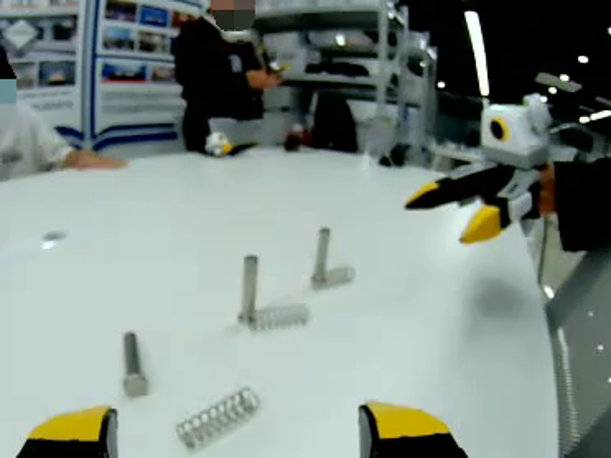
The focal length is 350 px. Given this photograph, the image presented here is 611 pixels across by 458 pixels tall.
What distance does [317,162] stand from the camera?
133.8 centimetres

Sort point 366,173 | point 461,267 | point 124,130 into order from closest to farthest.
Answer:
point 461,267, point 366,173, point 124,130

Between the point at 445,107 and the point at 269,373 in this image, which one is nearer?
the point at 269,373

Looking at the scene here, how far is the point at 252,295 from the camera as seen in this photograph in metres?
0.277

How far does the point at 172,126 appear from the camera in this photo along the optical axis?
98.50 inches

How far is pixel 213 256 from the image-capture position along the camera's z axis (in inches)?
15.90

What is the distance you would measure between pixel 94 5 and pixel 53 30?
1.121ft

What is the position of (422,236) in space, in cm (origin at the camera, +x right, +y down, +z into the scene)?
(20.3, 1.1, 58.0)

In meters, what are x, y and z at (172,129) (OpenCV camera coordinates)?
(-1.014, -0.796, 2.512)

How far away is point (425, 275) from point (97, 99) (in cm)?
227.8

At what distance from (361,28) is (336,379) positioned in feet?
9.787

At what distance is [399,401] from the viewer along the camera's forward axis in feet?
0.705

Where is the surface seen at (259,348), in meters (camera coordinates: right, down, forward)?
(-0.033, 0.091, 0.254)

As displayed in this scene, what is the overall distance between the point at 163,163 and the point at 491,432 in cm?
109.4

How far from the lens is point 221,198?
67.0 cm

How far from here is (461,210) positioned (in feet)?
2.792

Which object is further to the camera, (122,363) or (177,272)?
(177,272)

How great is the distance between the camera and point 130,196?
0.625 m

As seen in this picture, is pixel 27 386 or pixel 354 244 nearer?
pixel 27 386

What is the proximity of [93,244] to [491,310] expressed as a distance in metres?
0.494

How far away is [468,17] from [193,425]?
5544 millimetres

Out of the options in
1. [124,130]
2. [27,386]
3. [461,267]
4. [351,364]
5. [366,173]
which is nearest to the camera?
[27,386]

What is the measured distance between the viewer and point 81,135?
1.866 meters
